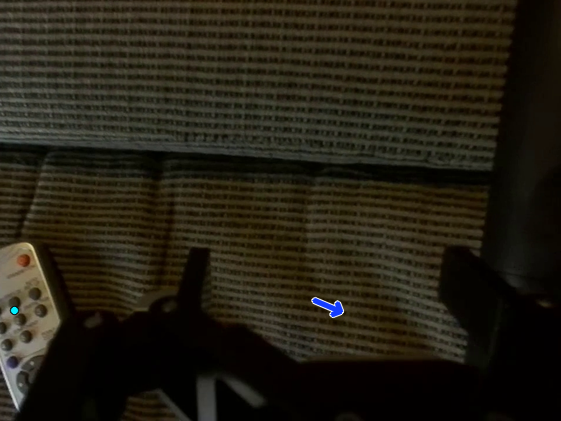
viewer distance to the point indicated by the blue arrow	0.222 metres
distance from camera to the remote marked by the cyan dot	0.243 metres
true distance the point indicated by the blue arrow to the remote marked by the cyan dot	0.190 metres
